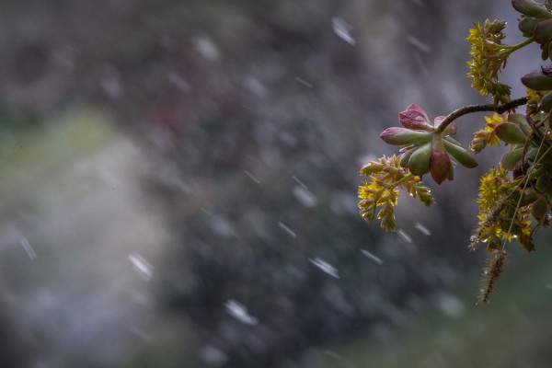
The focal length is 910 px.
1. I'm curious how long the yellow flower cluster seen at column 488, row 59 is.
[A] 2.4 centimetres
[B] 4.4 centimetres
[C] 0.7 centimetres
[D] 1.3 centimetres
B
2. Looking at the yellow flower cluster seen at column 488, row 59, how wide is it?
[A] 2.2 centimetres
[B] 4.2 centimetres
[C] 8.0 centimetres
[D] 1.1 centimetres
A
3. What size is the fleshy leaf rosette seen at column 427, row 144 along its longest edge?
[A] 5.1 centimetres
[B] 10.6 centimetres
A
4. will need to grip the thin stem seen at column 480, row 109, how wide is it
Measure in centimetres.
0.3 centimetres
